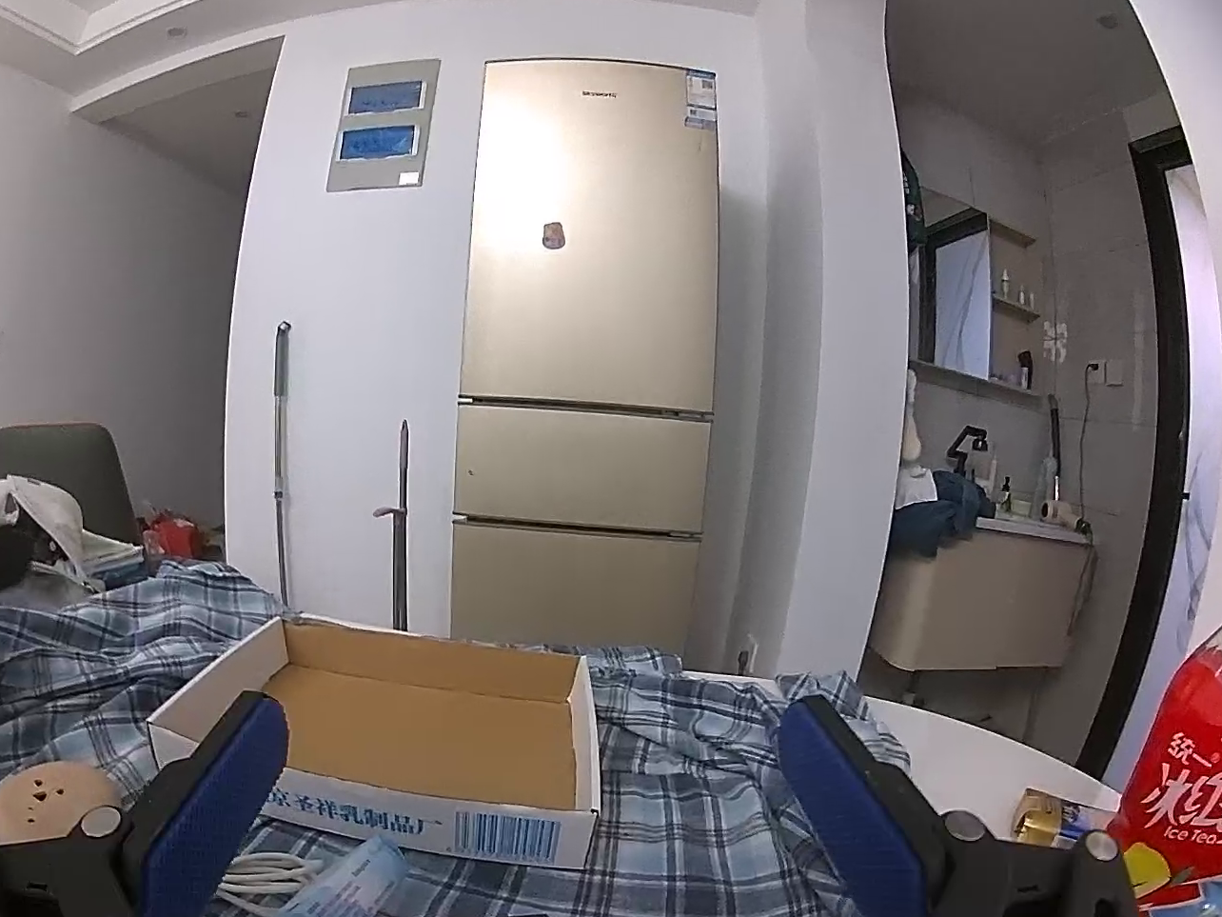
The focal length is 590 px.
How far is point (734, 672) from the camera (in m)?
1.611
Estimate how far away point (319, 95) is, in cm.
151.7
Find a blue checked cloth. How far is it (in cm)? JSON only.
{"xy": [707, 908], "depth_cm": 22.4}
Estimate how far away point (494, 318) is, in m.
1.142
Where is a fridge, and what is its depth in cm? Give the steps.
Pixel: (585, 401)
Edges: (463, 345), (714, 361)
Apparent size = sqrt((714 - 463)**2 + (361 - 345)**2) = 252 px
True size ~ 51.3 cm
Depth = focal length * true size / apparent size = 590 * 51.3 / 252 = 120.1 cm
